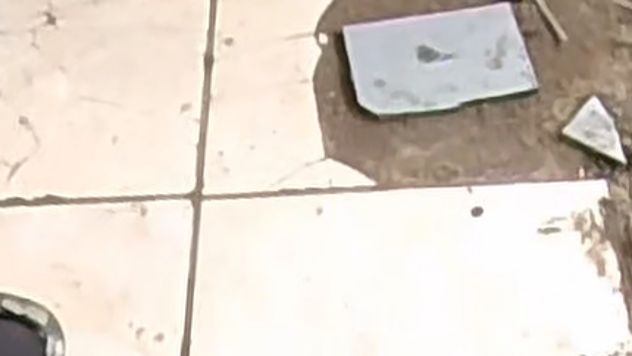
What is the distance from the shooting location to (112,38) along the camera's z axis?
1.187 meters

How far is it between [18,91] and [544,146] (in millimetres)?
542

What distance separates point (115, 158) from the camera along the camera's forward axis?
1.089 meters

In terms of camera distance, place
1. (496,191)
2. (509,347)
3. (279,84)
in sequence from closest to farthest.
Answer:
1. (509,347)
2. (496,191)
3. (279,84)

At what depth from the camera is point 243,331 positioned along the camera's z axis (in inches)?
38.00

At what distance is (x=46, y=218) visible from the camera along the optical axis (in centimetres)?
106.3

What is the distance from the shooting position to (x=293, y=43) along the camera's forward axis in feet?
3.822

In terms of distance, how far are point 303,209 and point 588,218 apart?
0.271 meters

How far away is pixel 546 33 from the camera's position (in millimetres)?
1145

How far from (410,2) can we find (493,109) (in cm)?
17.1

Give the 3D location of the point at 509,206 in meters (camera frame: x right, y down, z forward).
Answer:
(0.183, 0.027, 1.016)

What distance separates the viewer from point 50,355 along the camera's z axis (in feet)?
3.026

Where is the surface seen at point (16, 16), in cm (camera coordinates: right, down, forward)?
(-32.5, -17.6, 121.5)

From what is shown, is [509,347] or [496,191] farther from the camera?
[496,191]

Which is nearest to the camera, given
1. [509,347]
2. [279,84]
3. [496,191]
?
[509,347]

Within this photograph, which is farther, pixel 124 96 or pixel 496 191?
pixel 124 96

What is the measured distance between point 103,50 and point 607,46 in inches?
21.18

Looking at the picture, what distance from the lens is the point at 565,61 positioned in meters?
1.121

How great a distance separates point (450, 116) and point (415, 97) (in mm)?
42

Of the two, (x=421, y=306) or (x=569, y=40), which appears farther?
(x=569, y=40)

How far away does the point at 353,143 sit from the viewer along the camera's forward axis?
1.082 metres

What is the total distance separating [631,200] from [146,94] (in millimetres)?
502

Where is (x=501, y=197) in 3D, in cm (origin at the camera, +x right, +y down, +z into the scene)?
(17.8, 1.9, 102.4)
